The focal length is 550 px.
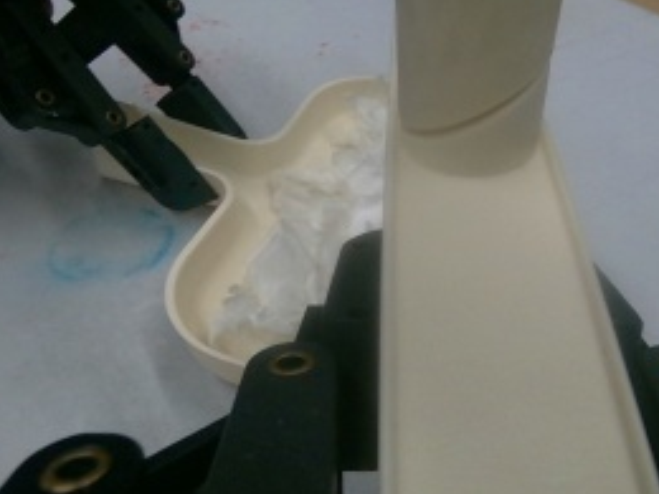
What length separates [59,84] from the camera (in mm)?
200

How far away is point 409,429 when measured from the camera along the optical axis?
0.067 m

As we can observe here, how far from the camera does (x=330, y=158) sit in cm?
25.6

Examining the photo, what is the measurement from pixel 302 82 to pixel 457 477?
11.43 inches

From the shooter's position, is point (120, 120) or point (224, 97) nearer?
point (120, 120)

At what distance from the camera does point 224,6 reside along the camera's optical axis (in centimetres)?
40.1

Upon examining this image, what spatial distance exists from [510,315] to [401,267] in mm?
19

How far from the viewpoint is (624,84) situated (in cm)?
30.7

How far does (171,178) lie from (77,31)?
7.1 centimetres

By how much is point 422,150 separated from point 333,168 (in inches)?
5.58

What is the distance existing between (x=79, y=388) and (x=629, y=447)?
176 millimetres

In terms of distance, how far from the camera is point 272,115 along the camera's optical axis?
0.301m

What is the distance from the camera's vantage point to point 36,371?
7.80 inches

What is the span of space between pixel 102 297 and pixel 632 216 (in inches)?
8.66

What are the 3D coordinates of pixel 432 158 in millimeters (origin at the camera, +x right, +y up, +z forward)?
(20, 17, 107)

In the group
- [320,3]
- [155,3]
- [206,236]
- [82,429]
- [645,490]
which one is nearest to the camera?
[645,490]

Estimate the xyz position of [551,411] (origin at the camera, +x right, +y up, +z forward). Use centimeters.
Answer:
(2.7, -2.0, 6.4)

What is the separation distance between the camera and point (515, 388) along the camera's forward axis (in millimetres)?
68

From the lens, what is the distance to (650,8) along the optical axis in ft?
1.336

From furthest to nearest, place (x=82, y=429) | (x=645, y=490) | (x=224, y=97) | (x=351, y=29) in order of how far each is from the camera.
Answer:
1. (x=351, y=29)
2. (x=224, y=97)
3. (x=82, y=429)
4. (x=645, y=490)

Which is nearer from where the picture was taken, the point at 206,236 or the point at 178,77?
the point at 206,236

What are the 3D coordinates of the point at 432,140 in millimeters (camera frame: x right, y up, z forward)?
(20, 21, 107)

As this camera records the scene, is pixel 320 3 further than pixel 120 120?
Yes
